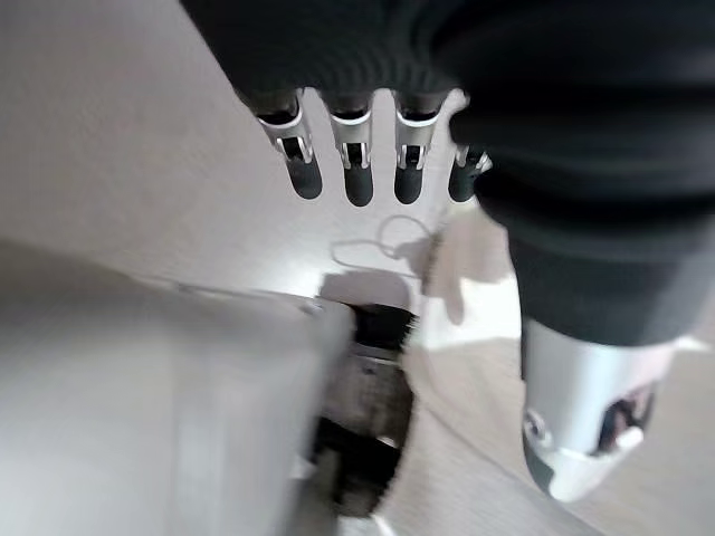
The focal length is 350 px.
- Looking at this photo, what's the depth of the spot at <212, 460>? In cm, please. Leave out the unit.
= 12.4
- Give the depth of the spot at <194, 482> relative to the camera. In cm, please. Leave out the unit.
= 11.6
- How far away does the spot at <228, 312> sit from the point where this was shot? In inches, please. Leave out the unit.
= 6.1
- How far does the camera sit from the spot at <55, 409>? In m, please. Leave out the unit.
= 0.079
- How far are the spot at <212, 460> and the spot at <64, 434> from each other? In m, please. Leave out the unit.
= 0.054
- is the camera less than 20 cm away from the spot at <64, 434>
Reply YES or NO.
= YES
